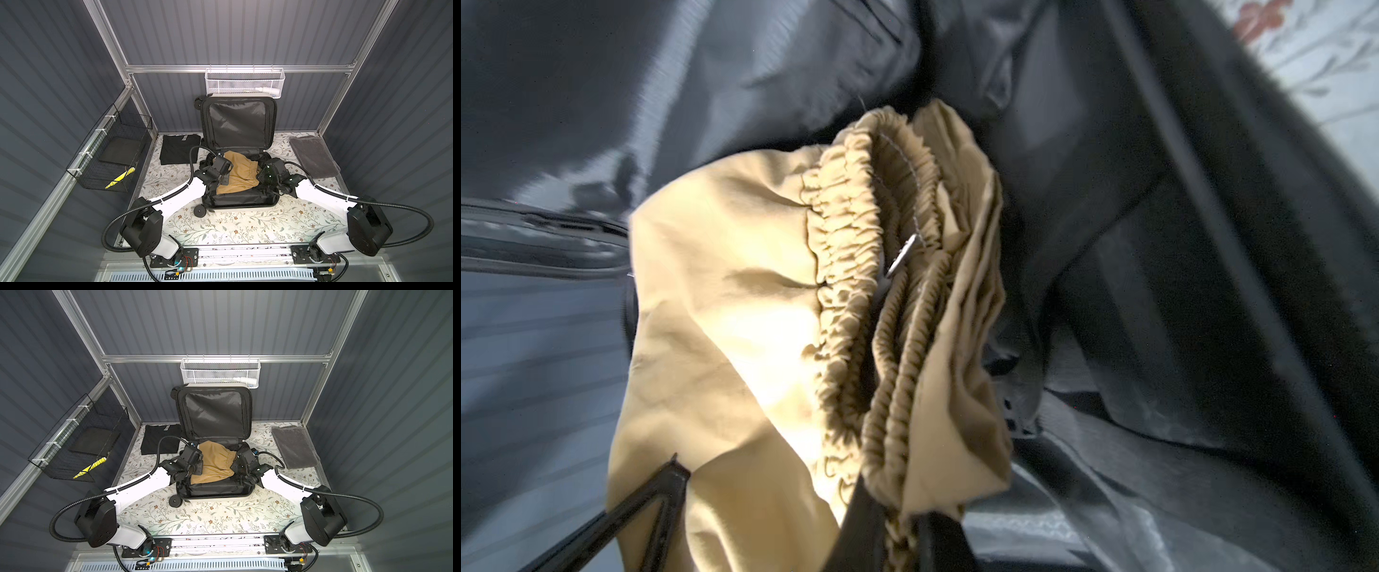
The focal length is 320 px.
What's the distance to the surface at [568, 414] from the camera position (cm)? Round it.
51 cm
What's the distance to the surface at [556, 372] from the camera position (cm)? Round it.
52 cm
What's the distance to the surface at [840, 519] from the camera position (cm)? Round it.
9 cm
What's the distance to the surface at [794, 103] from the camera position (cm)? Round it.
15 cm
